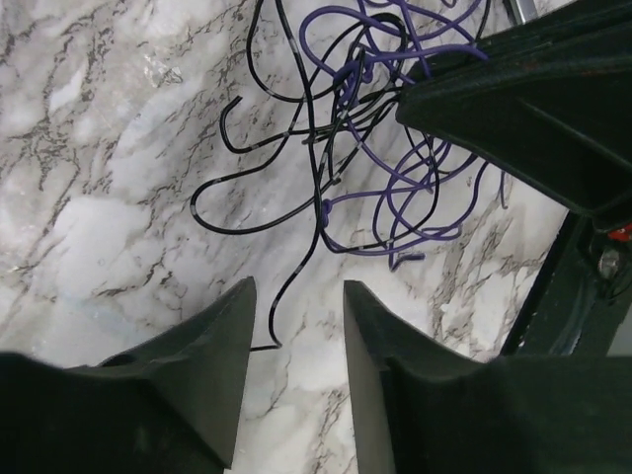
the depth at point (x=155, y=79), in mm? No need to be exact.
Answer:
155mm
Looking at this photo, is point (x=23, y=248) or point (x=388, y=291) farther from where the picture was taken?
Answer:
Point (x=388, y=291)
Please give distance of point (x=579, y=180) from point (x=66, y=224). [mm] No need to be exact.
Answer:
188mm
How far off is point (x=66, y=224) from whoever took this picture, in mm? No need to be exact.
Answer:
145mm
